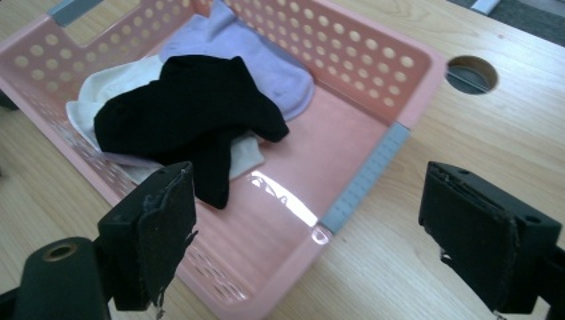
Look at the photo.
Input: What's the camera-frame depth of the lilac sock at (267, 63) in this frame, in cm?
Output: 30 cm
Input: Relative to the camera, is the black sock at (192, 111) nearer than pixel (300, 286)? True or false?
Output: False
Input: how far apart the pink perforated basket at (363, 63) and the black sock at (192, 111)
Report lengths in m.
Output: 0.15 m
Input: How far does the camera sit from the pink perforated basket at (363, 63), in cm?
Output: 24 cm
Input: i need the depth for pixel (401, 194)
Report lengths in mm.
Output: 241 mm
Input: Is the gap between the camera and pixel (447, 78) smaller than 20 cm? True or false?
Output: False
